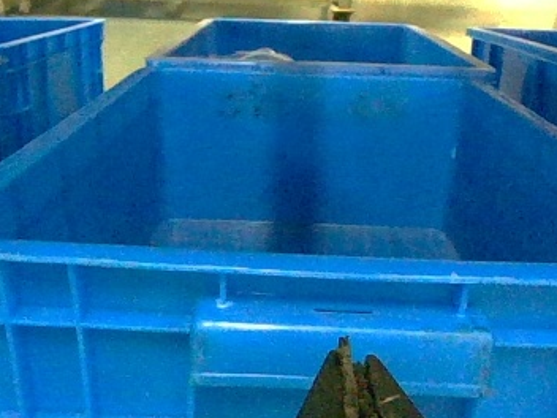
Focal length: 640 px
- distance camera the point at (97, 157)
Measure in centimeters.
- 42.7 cm from the camera.
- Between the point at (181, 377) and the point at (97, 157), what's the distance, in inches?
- Best guess: 9.0 in.
